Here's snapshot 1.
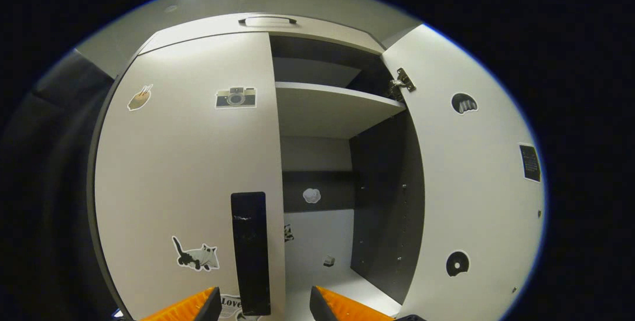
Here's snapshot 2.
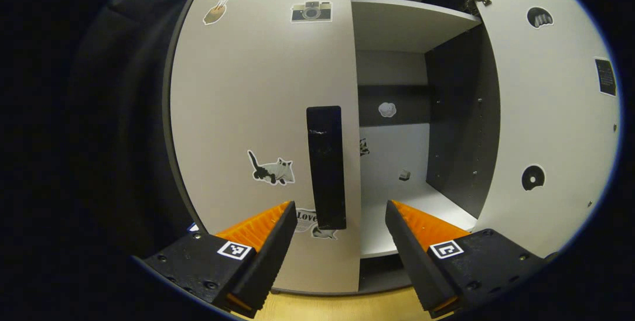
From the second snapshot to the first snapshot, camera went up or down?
Up.
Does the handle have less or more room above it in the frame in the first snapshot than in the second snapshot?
More.
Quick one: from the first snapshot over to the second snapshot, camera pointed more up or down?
Down.
